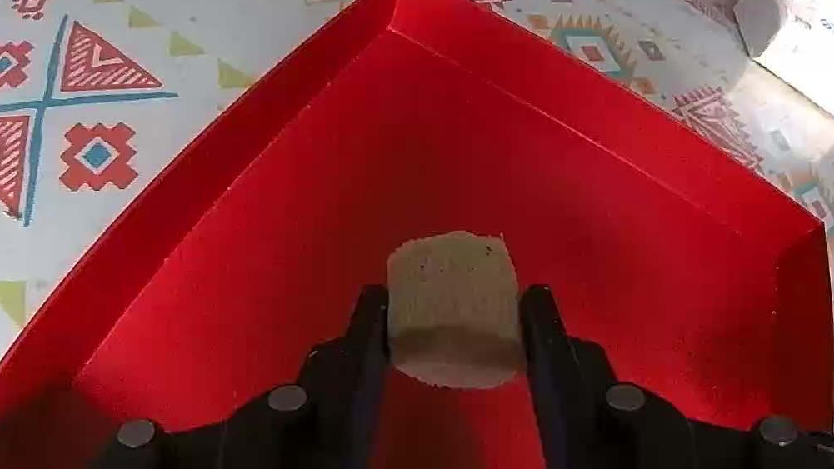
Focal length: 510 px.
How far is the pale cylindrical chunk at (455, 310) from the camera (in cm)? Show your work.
Physical span ≈ 2.7 cm
Opposite edges: (387, 316), (518, 306)
Apparent span = √((518 - 387)² + (316 - 306)²) = 131 px
Depth = focal length × physical span / apparent span = 510 × 2.7 / 131 = 10.5 cm
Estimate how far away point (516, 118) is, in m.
0.221
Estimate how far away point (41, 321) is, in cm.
8.5
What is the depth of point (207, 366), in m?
0.122
